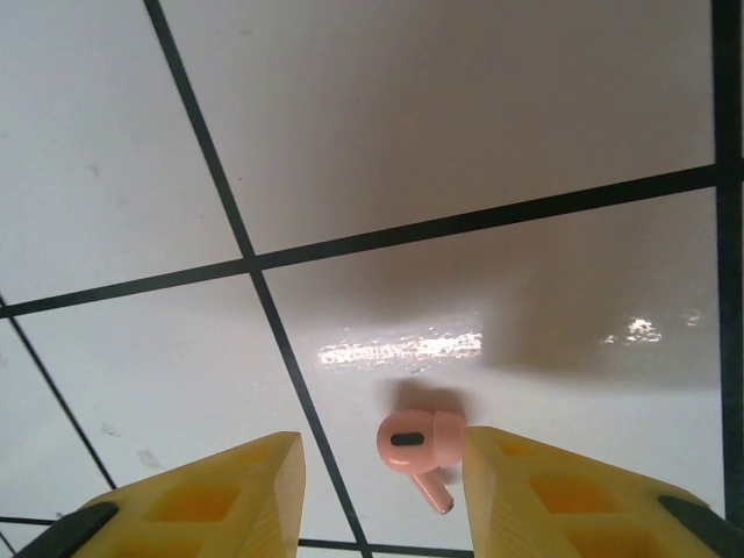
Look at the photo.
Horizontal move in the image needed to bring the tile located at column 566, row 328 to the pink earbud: left.
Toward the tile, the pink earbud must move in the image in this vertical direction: up.
